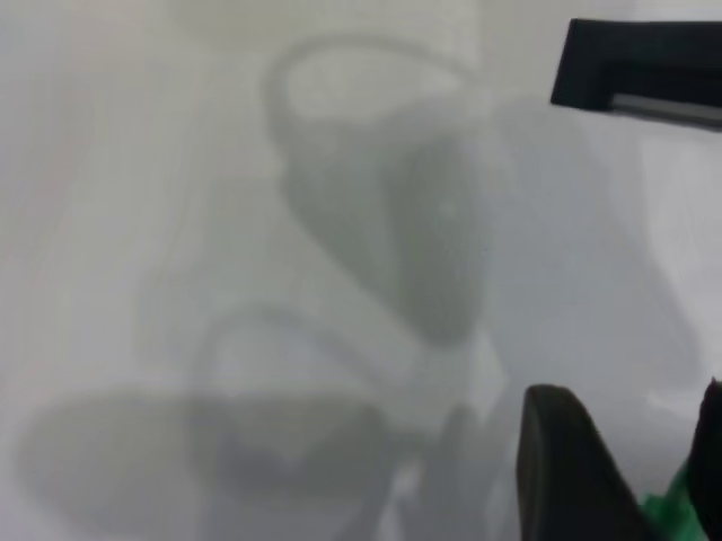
[request] How far is it from the point at column 160, row 260 over to the point at column 376, row 32 in cm?
[reply] 11.4 cm
[request] How far is it from the point at column 659, row 408 over to the point at column 108, row 122 in cm?
[reply] 20.2 cm
[request] How far is it from the point at column 325, row 43 over to the point at column 564, row 118 in cm?
[reply] 9.2 cm
[request] Tell me the distance from the camera to the point at column 84, row 26. (Unit: cm)
[reply] That's 22.4 cm.
[request] Camera-to-point at column 325, row 43 range in cm?
[reply] I'd say 24.4 cm.
[request] Distance of the point at column 564, row 118 from the lens in cm?
[reply] About 25.9 cm from the camera.
[request] How far is the point at column 160, row 260 from me, looking through this camera in cm?
[reply] Roughly 20.9 cm.
